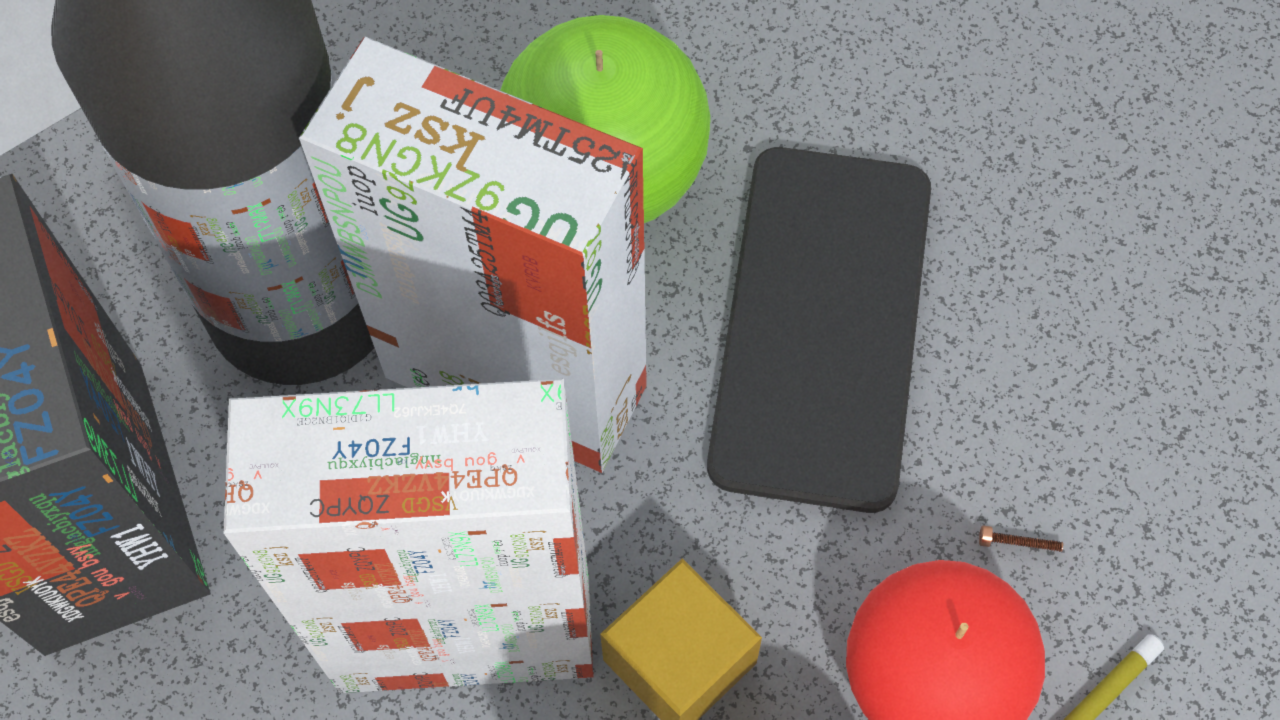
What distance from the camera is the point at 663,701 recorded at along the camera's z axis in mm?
574

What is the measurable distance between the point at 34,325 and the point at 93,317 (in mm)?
79

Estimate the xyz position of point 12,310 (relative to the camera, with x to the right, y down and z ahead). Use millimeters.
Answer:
(-186, -15, 511)

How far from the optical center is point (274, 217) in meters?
0.549

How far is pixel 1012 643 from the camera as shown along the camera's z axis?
558 mm

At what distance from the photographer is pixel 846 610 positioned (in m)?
0.622

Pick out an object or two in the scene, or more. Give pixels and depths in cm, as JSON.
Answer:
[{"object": "phone", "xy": [822, 331], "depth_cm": 65.8}, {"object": "block", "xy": [680, 646], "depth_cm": 57.8}]

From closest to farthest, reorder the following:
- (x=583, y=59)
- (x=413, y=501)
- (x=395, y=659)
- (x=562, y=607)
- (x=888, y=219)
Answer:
(x=413, y=501) → (x=562, y=607) → (x=395, y=659) → (x=583, y=59) → (x=888, y=219)

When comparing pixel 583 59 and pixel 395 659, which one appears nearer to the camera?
pixel 395 659

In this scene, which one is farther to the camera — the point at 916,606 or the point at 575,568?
the point at 916,606

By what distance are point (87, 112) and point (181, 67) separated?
0.145ft

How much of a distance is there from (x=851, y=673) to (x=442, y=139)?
226 mm

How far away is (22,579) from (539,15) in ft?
1.050

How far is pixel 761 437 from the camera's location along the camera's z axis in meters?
0.641

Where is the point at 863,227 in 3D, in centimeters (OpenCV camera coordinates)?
(8.8, -5.2, 67.7)

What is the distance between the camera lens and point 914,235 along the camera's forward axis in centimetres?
67.5

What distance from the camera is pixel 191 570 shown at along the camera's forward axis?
0.600m

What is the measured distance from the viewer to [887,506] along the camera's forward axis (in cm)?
63.4
